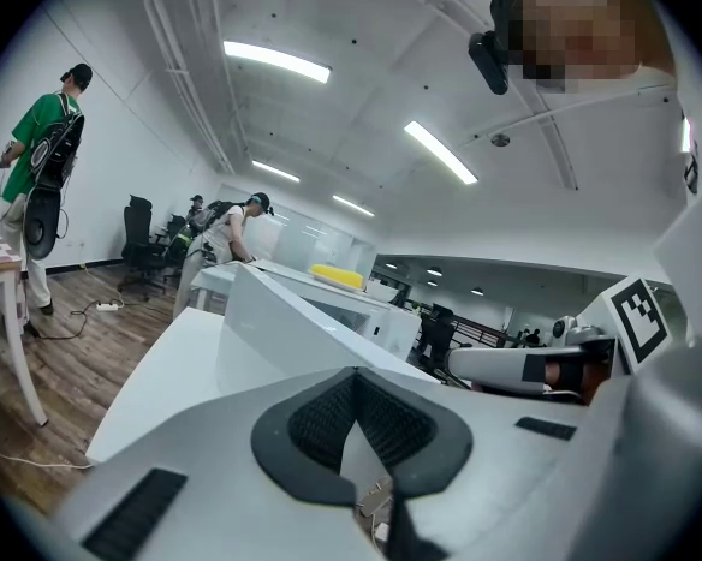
What is the depth value of the spot at 309,206, in metres? Round it.
Answer: 5.2 m
Not the pixel distance, the real one: how far is the spot at 479,198 from the spot at 309,206, in metres? Round it.
Answer: 4.5 m
Range to the spot at 494,387, in metres? Round it.
Answer: 0.1 m
Q: distance between the spot at 492,141 and the spot at 485,166, in metres? Round it.
Answer: 1.6 m
distance camera the spot at 422,246
Answer in metres. Round it.
Answer: 4.3 m
Estimate the camera's range to the spot at 485,166. Answer in metres. Round it.
Answer: 2.4 m
Estimate how far the spot at 346,304 lies from the spot at 422,246 in the physical scene. Answer in metres. Round it.
Answer: 4.4 m
